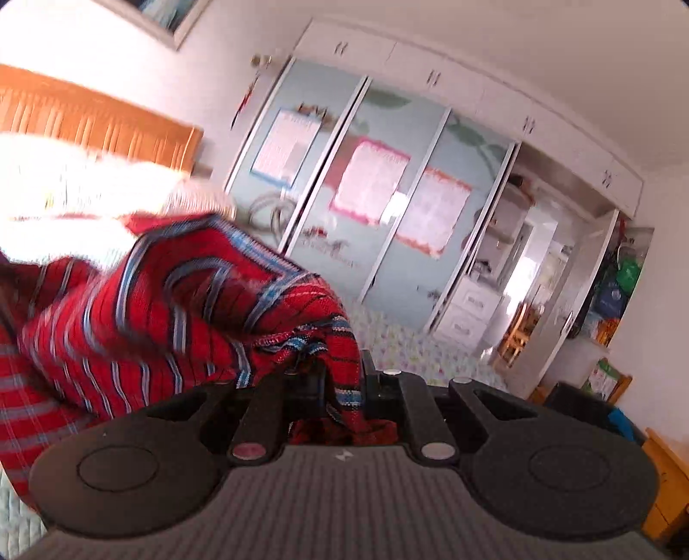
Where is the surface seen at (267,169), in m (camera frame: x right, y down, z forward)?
(-0.634, -0.938, 2.399)

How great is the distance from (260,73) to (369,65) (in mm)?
845

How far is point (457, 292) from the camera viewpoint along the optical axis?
226.1 cm

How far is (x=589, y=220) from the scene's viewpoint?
232.9 centimetres

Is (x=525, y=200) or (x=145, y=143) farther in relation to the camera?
(x=525, y=200)

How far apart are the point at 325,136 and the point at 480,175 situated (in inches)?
47.45

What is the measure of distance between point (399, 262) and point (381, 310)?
383mm

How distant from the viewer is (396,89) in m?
2.095

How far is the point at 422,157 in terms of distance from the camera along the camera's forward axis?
2.169 meters

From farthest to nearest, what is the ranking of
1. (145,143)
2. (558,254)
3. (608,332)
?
1. (558,254)
2. (608,332)
3. (145,143)

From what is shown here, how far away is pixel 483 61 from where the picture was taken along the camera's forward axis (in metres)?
1.852

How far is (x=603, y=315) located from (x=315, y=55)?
3123 millimetres

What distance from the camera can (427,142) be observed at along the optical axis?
2.141m

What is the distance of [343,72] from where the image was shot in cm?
214.0

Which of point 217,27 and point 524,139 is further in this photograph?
point 524,139

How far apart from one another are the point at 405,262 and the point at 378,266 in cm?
20.5

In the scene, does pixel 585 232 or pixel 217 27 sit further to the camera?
pixel 585 232

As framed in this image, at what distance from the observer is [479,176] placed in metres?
2.126

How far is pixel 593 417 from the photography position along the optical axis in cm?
135.1

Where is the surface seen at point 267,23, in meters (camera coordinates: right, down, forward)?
(-0.568, -1.879, 1.677)

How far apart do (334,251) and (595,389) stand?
2.136 metres

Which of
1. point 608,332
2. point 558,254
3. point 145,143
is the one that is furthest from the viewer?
point 558,254

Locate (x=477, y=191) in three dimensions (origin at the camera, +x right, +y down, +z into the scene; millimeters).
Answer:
(959, -693, 2153)
